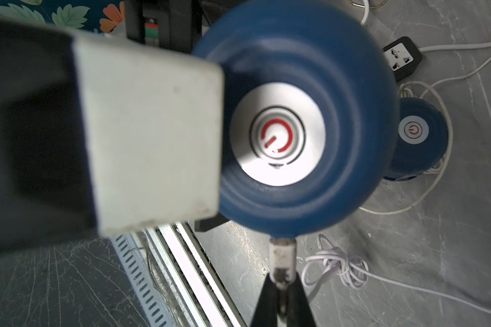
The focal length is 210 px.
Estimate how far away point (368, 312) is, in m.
0.30
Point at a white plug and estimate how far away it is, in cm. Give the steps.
Position in the image: (282, 254)
Opposite edges: (269, 263), (296, 264)
Size in the image = √((296 − 269)² + (264 − 263)²) = 27 px
Actual size ≈ 1.1 cm
Distance from the camera = focal length × actual size ÷ size in the image = 210 × 1.1 ÷ 27 = 8.6 cm
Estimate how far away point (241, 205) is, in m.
0.08
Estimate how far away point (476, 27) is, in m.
0.34
